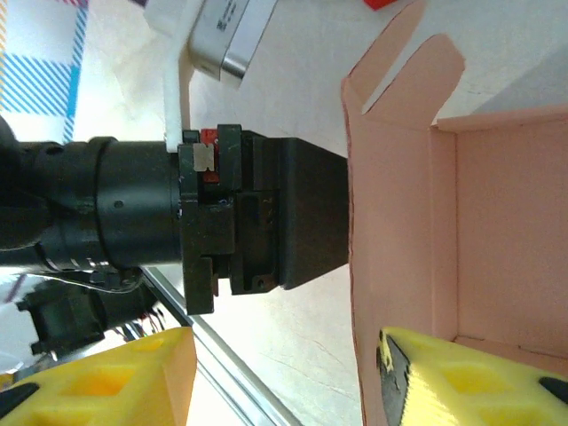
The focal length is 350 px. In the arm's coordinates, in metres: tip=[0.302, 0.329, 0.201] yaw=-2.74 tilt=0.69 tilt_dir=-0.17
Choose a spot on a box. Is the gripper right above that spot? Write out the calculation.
Box: pixel (458, 240)
Spot straight below the gripper: (438, 238)
Gap right in the image ≈ 0.013 m
Gap up in the image ≈ 0.000 m
Image right, in the arm's axes = (cos(yaw), sin(yaw)) = (cos(-2.74), sin(-2.74)) = (-0.920, -0.391)
Image up, in the arm's axes = (-sin(yaw), cos(yaw)) = (0.391, -0.920)
Move = gap right · image right + gap up · image up = 0.013 · (-0.920, -0.391) + 0.000 · (0.391, -0.920) = (-0.012, -0.005) m
New position = tip + move = (0.302, 0.329) + (-0.012, -0.005) = (0.290, 0.324) m
Distance to move = √((-0.012)² + (-0.005)²) = 0.013 m
Lined up (within 0.02 m)? 0.013 < 0.02, so yes
